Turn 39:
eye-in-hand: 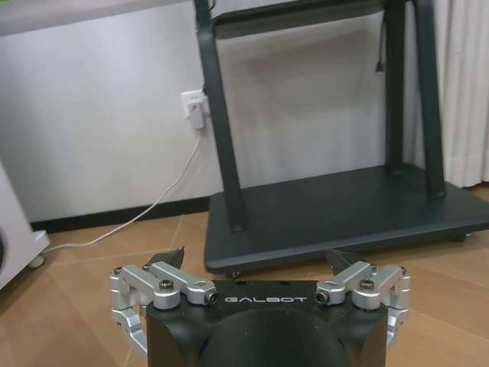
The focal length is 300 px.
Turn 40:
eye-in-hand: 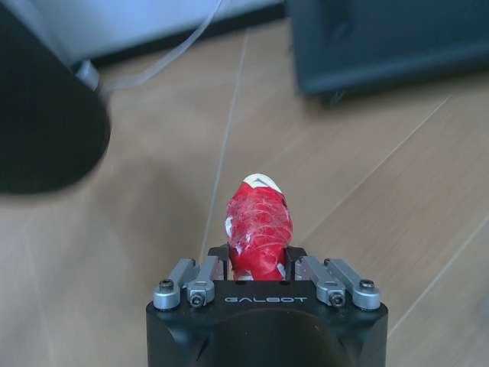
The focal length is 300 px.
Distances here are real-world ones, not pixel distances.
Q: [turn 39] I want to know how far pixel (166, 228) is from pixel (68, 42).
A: approximately 678 mm
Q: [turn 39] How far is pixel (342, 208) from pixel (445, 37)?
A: approximately 543 mm
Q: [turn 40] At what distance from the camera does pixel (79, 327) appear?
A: approximately 459 mm
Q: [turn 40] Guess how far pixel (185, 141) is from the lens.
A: approximately 676 mm
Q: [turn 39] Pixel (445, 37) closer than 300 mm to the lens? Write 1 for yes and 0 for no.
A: 0
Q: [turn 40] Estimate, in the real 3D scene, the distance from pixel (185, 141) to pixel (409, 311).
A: approximately 524 mm
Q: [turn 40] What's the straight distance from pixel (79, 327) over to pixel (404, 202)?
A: approximately 515 mm
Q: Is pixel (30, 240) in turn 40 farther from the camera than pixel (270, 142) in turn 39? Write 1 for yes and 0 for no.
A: 0
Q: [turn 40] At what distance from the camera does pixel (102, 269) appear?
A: approximately 519 mm
